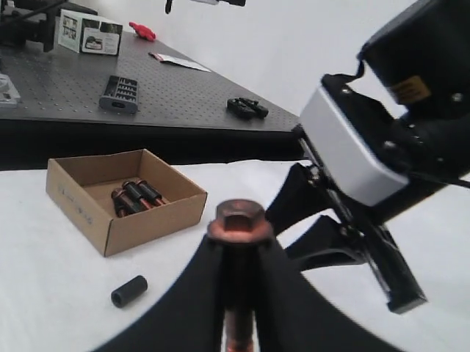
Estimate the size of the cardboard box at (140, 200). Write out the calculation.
True span: about 17.4 cm
Edges: (61, 209), (206, 194)
Apparent span = sqrt((206 - 61)^2 + (209 - 194)^2) = 146 px
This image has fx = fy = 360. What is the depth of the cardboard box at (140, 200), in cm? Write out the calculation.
Distance from the camera = focal length * true span / apparent span = 360 * 17.4 / 146 = 42.9 cm
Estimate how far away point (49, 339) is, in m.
0.292
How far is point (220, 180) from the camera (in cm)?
65.1
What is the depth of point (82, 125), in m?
0.580
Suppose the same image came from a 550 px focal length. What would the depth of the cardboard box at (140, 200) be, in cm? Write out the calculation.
Distance from the camera = focal length * true span / apparent span = 550 * 17.4 / 146 = 65.5 cm
